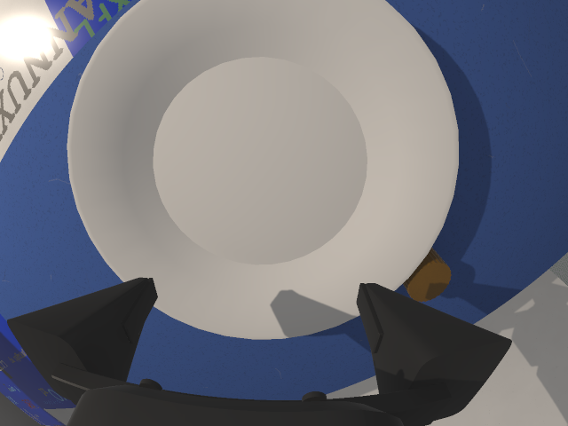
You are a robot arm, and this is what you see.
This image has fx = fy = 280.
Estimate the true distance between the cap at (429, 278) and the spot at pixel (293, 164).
93 mm.
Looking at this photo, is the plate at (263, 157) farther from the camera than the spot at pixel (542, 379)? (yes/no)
No.
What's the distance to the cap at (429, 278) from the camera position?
136 mm.
